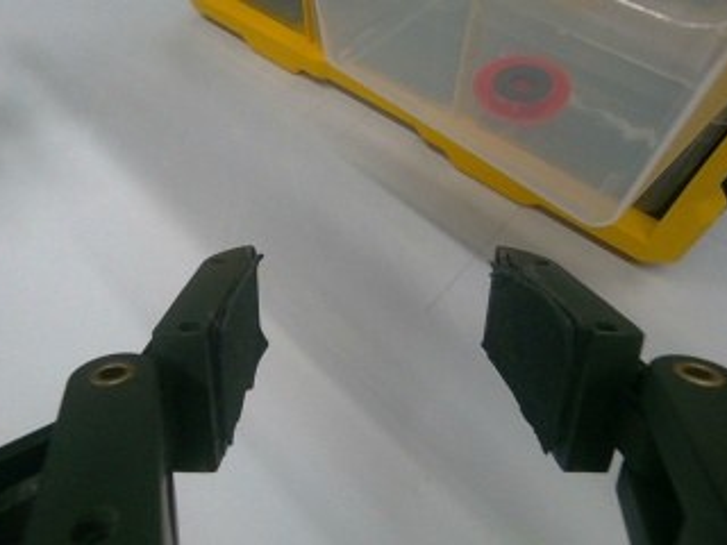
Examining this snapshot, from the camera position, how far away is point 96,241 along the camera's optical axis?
11.06 inches

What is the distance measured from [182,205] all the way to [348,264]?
11.1 centimetres

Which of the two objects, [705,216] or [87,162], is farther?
[87,162]

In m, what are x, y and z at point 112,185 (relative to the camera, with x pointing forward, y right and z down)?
(0.304, -0.160, -0.056)

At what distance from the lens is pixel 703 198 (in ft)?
0.702

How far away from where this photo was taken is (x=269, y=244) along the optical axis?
0.279 meters

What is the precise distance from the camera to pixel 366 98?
0.325 m

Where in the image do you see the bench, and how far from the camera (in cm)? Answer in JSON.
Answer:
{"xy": [80, 205], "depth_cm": 29.6}

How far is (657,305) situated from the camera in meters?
0.254

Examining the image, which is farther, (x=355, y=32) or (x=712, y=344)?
(x=712, y=344)

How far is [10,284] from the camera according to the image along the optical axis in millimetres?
266

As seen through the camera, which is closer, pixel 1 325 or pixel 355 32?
pixel 355 32

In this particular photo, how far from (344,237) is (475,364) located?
100 millimetres

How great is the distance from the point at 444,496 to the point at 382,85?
0.165 metres

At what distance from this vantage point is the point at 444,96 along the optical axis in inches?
6.03

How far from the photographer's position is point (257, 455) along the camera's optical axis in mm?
219

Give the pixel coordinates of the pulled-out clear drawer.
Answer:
(423, 69)

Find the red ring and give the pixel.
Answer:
(521, 87)

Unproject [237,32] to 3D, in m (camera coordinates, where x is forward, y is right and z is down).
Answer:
(0.370, -0.096, -0.183)
